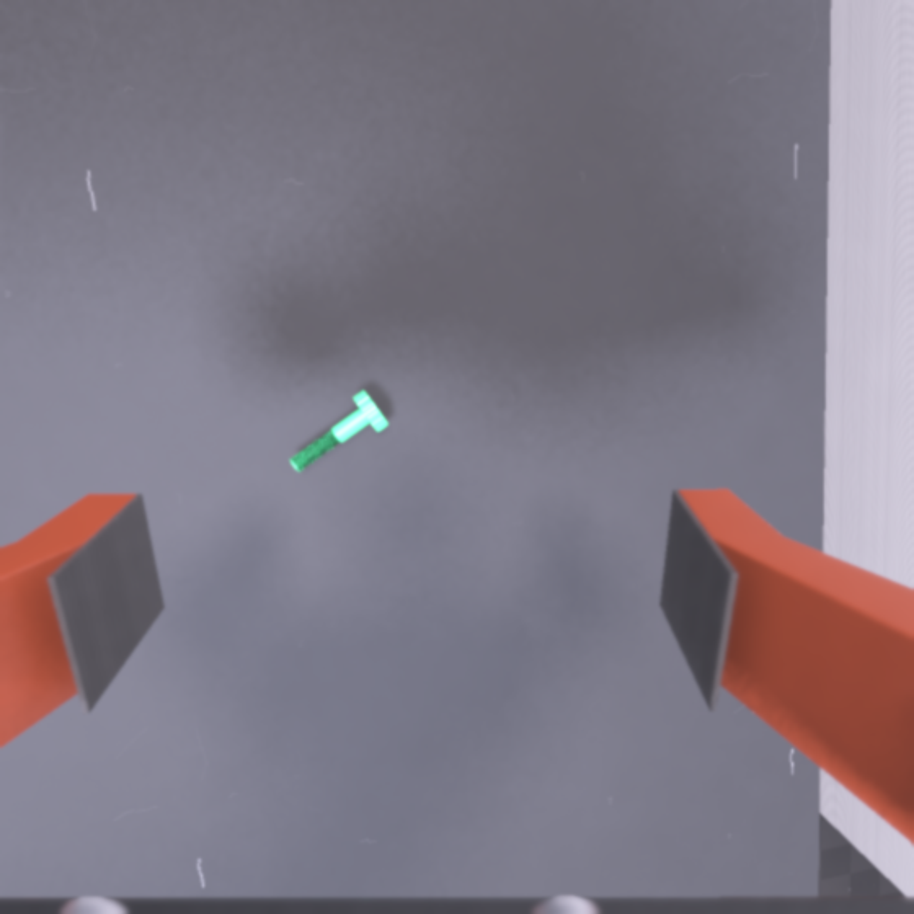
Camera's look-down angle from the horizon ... 77°
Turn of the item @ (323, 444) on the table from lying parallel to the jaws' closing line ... 34°
